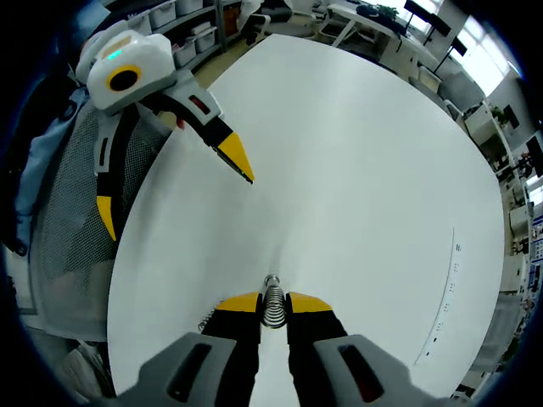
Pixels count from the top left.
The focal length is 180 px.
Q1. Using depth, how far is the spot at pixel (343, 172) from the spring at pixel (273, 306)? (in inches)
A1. 8.2 inches

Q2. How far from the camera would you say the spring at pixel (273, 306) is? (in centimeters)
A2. 9.7 centimeters

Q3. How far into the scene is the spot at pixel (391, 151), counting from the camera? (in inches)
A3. 10.2 inches

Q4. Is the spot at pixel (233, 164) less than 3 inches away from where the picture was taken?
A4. no

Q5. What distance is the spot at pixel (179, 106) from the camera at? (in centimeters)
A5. 12.4 centimeters

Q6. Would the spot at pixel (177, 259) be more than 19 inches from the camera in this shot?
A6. no

